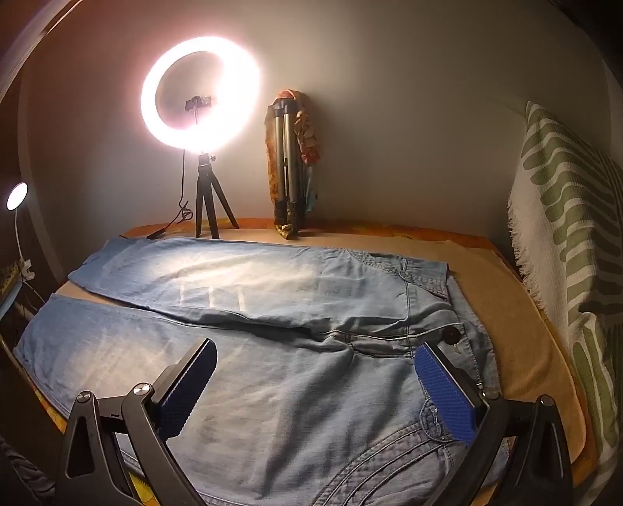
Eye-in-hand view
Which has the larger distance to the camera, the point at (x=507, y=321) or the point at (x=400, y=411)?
The point at (x=507, y=321).
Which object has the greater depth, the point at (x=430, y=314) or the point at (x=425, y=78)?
The point at (x=425, y=78).
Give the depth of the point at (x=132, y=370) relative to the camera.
23.1 cm.
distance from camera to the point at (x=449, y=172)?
47.3 cm.
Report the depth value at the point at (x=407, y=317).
28.8 cm.
